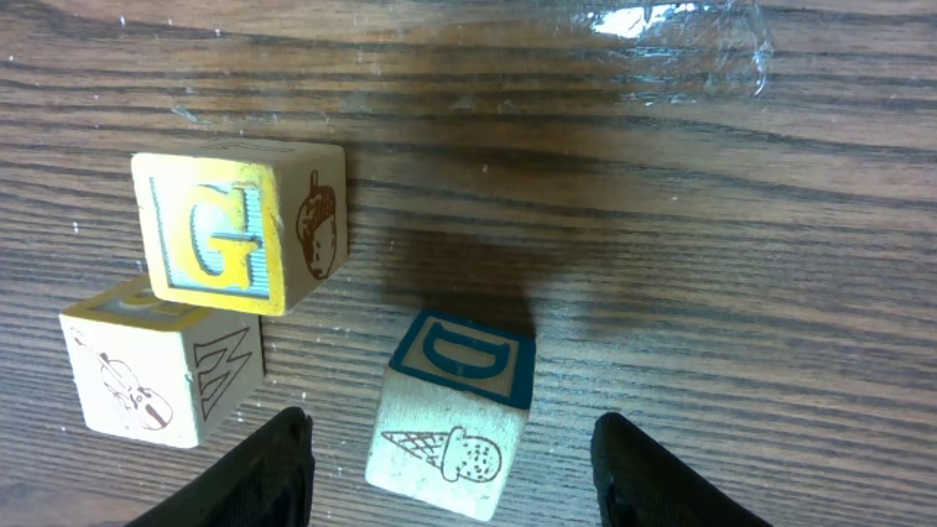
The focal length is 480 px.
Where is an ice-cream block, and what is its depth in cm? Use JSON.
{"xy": [457, 394], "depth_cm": 9.2}
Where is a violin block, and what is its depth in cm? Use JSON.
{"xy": [167, 360], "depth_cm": 10.2}
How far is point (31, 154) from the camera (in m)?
0.126
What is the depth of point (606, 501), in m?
0.087
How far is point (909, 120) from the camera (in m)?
0.090
